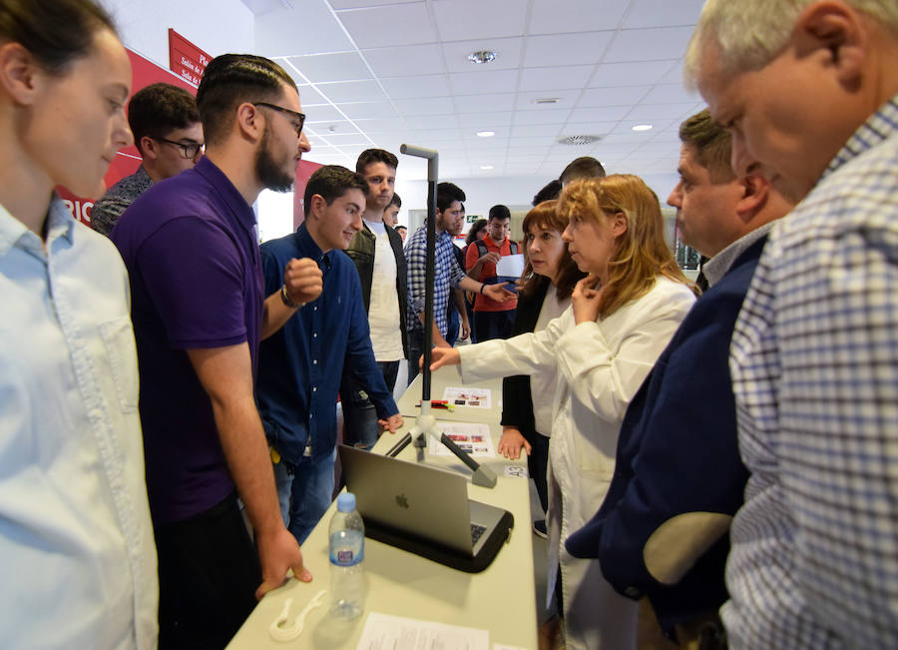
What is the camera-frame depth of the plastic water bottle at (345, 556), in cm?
78.4
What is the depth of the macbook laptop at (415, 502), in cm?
89.2
